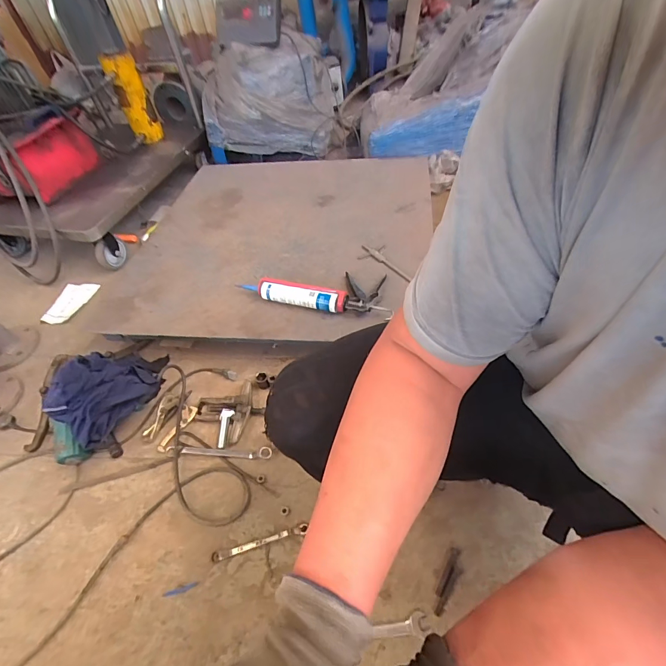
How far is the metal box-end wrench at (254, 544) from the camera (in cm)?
71.4
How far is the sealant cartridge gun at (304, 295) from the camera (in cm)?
99.8
